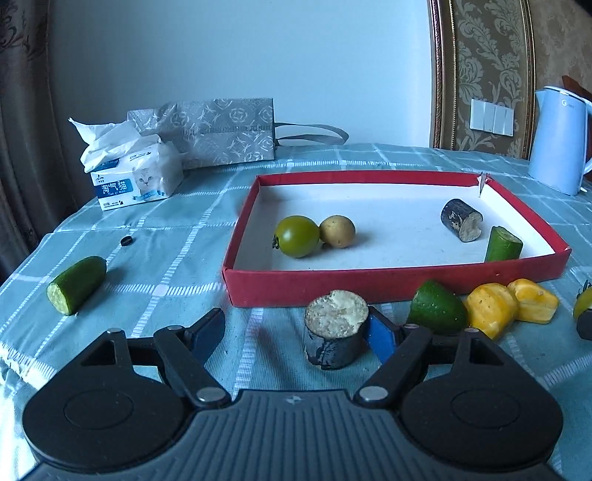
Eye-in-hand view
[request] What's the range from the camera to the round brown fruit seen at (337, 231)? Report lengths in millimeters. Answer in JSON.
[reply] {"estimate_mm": 226}
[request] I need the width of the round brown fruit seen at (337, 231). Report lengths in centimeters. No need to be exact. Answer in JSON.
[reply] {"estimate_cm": 3}
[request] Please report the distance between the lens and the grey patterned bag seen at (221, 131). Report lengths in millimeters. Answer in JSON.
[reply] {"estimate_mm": 462}
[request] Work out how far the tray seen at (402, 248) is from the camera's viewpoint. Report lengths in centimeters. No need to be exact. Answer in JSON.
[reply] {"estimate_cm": 24}
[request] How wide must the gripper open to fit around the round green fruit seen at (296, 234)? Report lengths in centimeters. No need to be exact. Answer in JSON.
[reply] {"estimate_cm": 4}
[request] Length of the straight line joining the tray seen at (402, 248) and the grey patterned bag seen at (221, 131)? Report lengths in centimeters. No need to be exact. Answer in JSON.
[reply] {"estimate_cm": 38}
